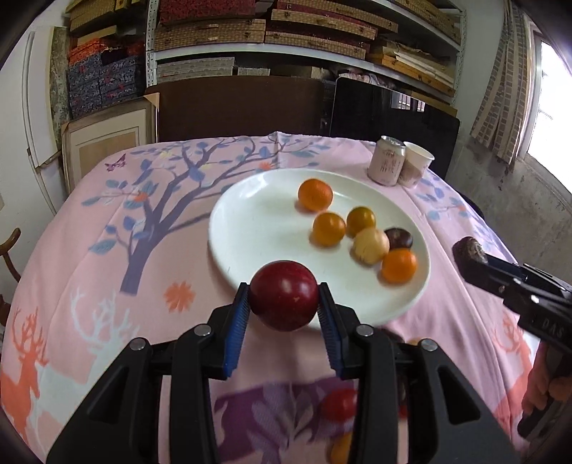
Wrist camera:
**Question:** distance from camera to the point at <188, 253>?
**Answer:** The point at <188, 253> sits about 22.8 centimetres away.

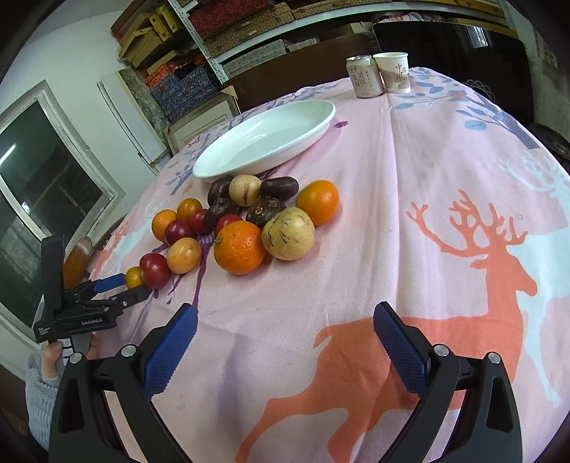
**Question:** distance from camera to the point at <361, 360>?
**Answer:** The point at <361, 360> sits about 10.6 centimetres away.

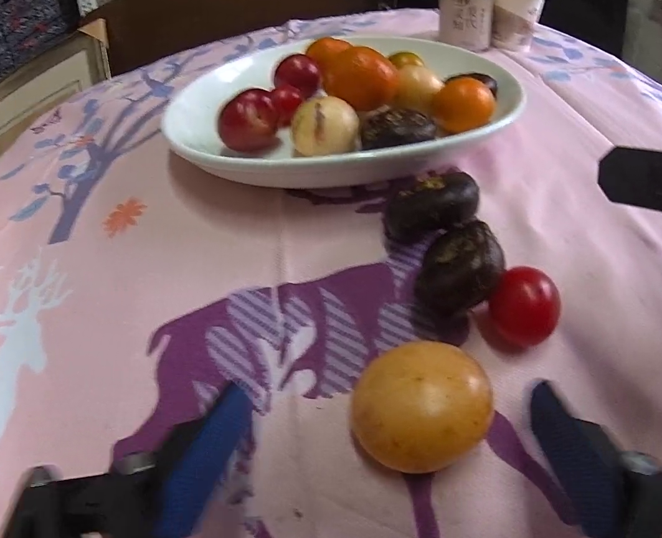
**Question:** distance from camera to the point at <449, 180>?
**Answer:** The point at <449, 180> sits about 15.1 centimetres away.

